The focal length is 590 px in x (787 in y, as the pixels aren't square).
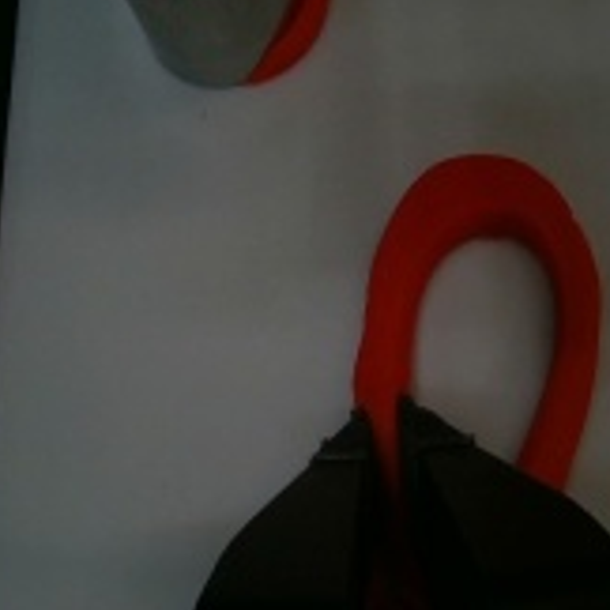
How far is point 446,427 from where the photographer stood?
12.4cm

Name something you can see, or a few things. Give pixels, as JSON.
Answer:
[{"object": "dough ring", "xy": [495, 291]}]

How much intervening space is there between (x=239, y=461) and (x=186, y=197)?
0.057 metres

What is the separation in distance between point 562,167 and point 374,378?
0.229 ft

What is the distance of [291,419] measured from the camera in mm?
146

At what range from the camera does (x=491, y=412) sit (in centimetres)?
13.5

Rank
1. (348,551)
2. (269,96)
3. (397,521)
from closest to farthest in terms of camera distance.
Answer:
(348,551) < (397,521) < (269,96)

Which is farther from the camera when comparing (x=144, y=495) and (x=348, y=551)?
(x=144, y=495)

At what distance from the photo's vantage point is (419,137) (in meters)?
0.160

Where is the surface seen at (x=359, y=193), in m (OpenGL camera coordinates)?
(0.015, 0.022, -0.158)

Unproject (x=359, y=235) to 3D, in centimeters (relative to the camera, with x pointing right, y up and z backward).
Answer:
(1.5, 1.4, -15.5)

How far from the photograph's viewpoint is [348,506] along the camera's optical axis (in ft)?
0.316

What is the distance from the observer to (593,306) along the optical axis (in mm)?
129

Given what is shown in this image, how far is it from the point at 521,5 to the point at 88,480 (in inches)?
5.99

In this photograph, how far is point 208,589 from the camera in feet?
0.252

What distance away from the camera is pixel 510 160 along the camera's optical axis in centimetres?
14.0

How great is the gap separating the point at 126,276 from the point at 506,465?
10.7 cm
